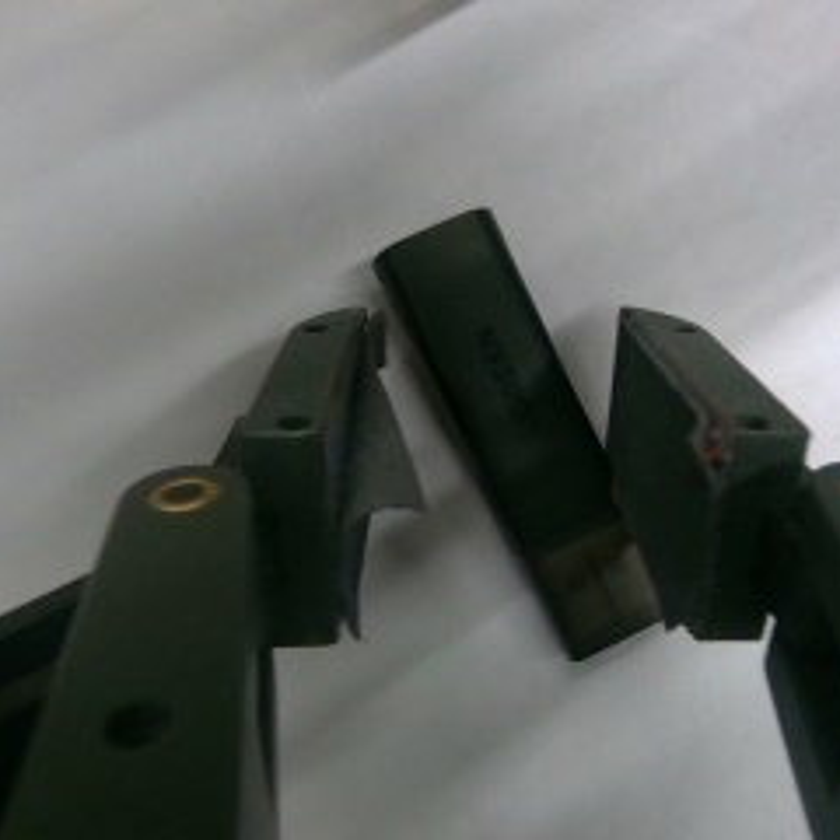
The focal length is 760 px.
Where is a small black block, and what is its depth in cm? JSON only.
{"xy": [509, 421], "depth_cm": 10.6}
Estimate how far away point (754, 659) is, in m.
0.107
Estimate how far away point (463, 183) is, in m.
0.115
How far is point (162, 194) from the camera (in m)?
0.112
